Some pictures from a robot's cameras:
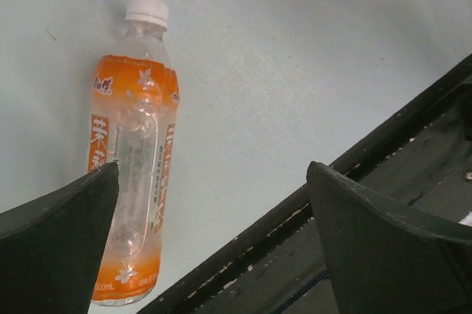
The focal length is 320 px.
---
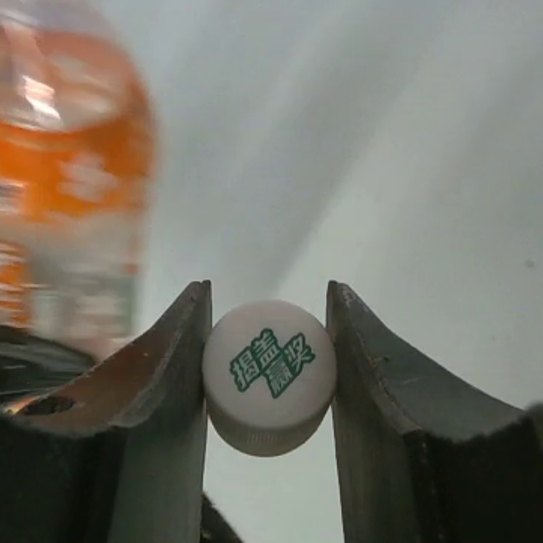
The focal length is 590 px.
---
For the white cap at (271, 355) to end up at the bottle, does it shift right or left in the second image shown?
left
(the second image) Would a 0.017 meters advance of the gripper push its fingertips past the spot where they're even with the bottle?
no
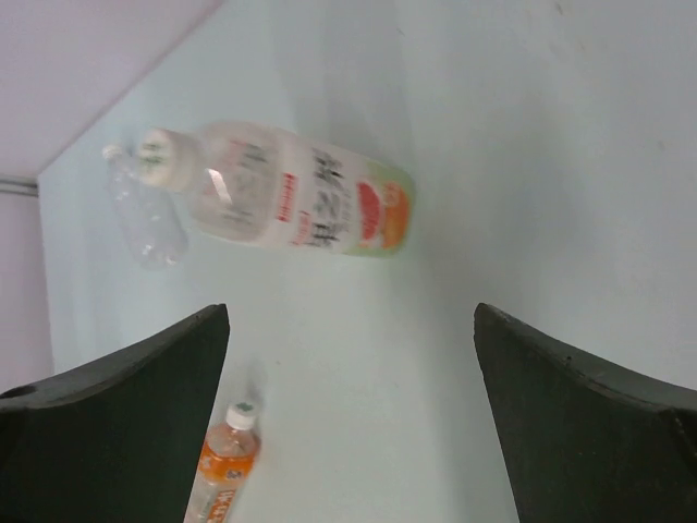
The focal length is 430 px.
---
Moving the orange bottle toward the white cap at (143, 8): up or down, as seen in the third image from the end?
up
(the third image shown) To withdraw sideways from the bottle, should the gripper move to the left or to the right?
right
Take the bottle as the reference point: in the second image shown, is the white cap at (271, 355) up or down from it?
down
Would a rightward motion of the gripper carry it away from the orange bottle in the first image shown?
yes
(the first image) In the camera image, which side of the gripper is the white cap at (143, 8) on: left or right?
left
